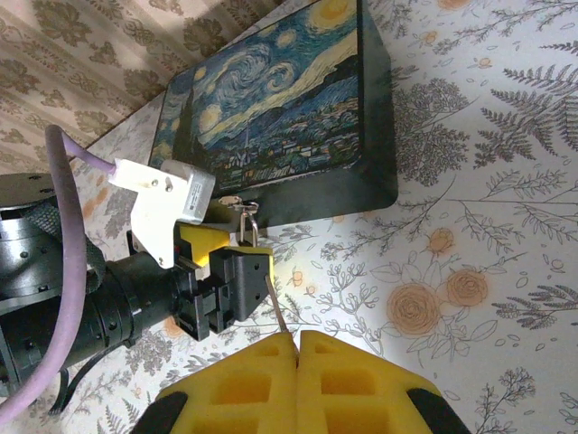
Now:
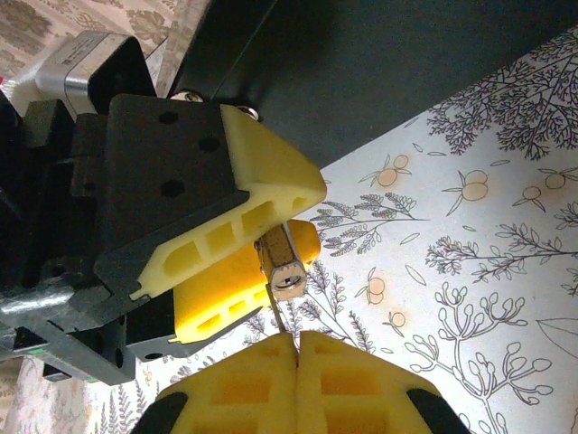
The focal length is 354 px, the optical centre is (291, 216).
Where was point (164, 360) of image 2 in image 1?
[151, 373]
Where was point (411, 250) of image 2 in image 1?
[312, 252]
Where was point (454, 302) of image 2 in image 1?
[336, 273]
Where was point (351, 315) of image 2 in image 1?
[286, 295]
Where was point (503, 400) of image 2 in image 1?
[361, 310]
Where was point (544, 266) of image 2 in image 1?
[370, 246]
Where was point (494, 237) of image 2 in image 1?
[349, 238]
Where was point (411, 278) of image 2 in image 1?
[314, 266]
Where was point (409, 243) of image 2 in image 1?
[311, 249]
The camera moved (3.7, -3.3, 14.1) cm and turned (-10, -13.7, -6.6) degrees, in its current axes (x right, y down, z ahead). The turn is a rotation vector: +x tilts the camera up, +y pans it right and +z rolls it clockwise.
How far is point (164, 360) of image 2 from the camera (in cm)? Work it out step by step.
In image 1: (151, 373)
Lens distortion: small
With the camera's turn undone = (151, 373) rotated by (10, 13.7, 6.6) degrees = (235, 286)
Shift in y = 286 - 360 = -74 px
Pixels from centre = 286 - 216 = 70 px
Depth = (focal length × move down - pixels from centre × move ahead) / shift = (354 × (-3.3) - 70 × 14.1) / (-74) = (-1168.2 - 987) / (-74) = -2155.2 / (-74) = 29.1 cm
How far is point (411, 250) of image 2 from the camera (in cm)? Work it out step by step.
In image 1: (312, 252)
Lens distortion: small
With the camera's turn undone = (312, 252) rotated by (10, 13.7, 6.6) degrees = (399, 197)
Shift in y = 197 - 250 = -53 px
Pixels from centre = 197 - 216 = -19 px
Depth = (focal length × move down - pixels from centre × move ahead) / shift = (354 × (-3.3) - (-19) × 14.1) / (-53) = (-1168.2 - (-267.9)) / (-53) = -900.3 / (-53) = 17.0 cm
